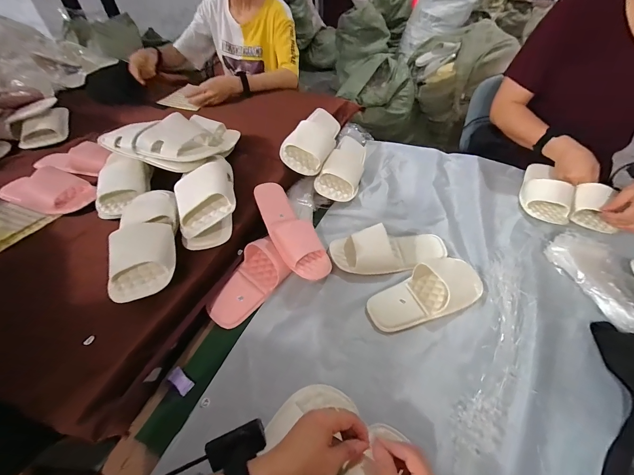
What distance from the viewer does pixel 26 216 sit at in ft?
2.27

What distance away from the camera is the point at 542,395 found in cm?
43.2

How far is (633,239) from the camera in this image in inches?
24.95

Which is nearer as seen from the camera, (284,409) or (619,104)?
(284,409)

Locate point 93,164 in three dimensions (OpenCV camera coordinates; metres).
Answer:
(-0.536, -0.176, 0.700)

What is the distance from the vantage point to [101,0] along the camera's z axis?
161.1cm

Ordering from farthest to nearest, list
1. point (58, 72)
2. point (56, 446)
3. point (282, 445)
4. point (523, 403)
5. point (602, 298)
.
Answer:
point (58, 72), point (56, 446), point (602, 298), point (523, 403), point (282, 445)

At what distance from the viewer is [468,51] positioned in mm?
1729

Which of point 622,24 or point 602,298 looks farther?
point 622,24

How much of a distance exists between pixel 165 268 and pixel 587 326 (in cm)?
71.3

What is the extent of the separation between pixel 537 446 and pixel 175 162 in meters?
0.75

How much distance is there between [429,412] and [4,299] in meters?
0.74

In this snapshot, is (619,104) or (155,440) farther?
(619,104)

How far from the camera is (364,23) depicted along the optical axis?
2204 mm

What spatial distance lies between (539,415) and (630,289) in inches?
12.16

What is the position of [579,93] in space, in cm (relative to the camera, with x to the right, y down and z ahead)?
(68.1, -37.4, 76.7)

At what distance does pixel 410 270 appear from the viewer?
0.58 metres

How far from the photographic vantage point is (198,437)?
1.404ft

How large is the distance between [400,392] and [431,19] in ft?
8.31

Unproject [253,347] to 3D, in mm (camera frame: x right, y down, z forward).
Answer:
(-109, 188, 499)

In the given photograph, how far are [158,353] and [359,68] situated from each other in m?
1.98

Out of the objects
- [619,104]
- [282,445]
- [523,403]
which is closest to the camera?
[282,445]

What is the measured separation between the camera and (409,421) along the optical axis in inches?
16.88
